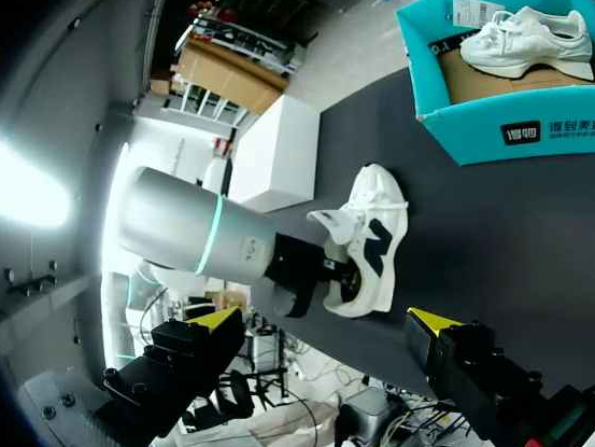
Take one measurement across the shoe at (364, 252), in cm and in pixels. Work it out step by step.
Physical size: about 23.3 cm
Endpoints: (352, 188), (376, 310)
Size in pixels = sqrt((376 - 352)^2 + (310 - 188)^2) = 124 px
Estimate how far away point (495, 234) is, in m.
0.272
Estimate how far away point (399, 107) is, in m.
0.437
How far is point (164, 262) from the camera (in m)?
0.200
